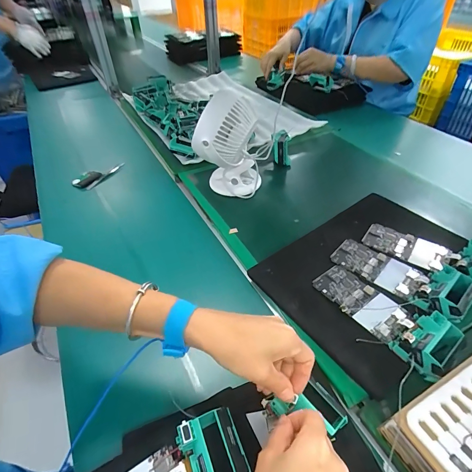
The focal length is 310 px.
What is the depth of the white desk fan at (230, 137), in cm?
62.9
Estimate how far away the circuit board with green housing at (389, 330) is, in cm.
42.0
